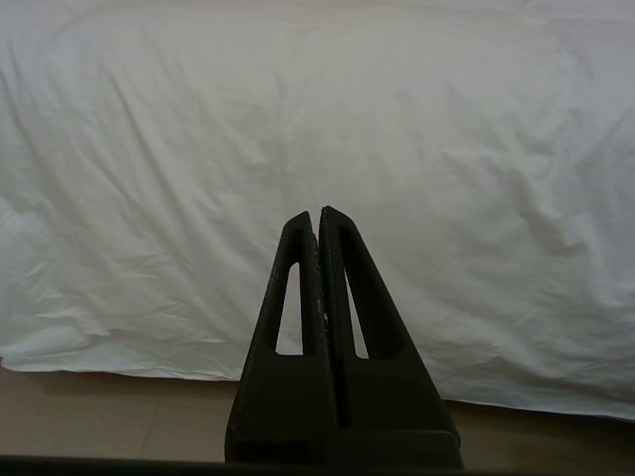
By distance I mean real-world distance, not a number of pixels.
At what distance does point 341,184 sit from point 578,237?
0.252m

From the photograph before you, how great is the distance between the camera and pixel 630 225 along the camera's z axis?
46.6 cm

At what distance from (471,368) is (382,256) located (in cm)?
19.5

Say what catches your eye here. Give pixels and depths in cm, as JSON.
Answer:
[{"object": "floor", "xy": [20, 416], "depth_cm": 71.0}]

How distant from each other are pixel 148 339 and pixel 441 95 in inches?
18.25

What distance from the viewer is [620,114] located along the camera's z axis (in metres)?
0.454

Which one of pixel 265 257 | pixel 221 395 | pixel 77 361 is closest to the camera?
pixel 265 257

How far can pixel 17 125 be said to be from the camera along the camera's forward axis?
475mm

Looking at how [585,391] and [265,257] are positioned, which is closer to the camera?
[265,257]

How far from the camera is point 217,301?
522 millimetres

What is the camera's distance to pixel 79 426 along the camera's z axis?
0.709 meters

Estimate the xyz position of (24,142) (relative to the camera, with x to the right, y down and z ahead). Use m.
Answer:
(-0.342, -0.112, 0.478)

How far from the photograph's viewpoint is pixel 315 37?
497 mm

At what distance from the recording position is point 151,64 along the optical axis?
47.2 cm

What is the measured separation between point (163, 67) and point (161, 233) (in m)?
0.186

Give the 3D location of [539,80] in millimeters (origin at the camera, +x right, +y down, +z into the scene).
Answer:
(230, -164, 472)

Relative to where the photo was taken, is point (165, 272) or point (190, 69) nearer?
point (190, 69)

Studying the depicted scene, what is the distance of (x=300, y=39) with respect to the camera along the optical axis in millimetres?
494
